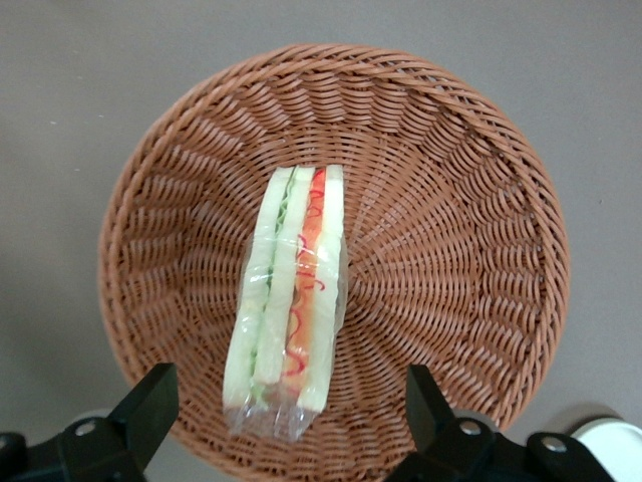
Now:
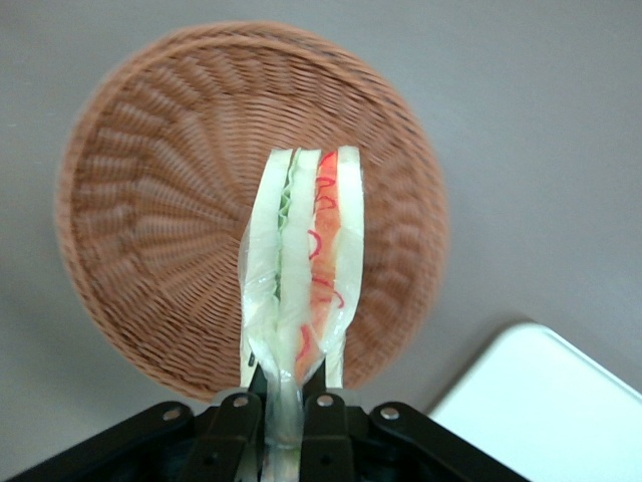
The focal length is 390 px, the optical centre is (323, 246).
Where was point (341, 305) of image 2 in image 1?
moved
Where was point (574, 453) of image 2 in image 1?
out of view
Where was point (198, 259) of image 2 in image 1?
hidden
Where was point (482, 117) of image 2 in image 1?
[595, 188]
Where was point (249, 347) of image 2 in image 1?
moved
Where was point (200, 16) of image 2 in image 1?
[298, 31]
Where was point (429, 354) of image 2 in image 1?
hidden
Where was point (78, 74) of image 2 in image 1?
[144, 75]
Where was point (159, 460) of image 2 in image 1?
on the gripper
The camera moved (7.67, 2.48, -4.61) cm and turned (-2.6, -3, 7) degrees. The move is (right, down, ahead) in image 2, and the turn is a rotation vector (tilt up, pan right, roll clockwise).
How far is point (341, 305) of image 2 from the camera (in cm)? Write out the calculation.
Same point in image 1: it moved, so can't triangulate
Depth ≈ 16.3 cm
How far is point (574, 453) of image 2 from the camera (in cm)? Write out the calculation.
Same point in image 1: out of view, so can't triangulate
Depth ≈ 37.1 cm
